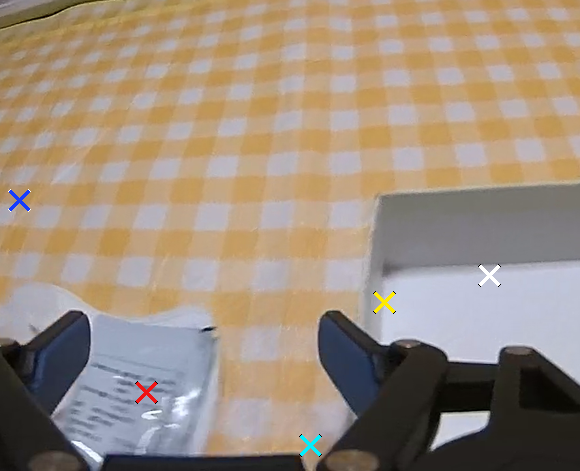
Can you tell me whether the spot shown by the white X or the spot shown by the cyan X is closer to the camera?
spot shown by the cyan X
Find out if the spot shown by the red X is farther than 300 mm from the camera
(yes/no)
no
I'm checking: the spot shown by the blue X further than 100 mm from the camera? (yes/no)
yes
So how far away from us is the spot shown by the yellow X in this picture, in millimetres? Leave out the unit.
243
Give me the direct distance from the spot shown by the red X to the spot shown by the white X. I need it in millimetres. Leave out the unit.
176
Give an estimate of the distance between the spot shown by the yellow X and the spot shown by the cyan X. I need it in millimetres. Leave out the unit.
77
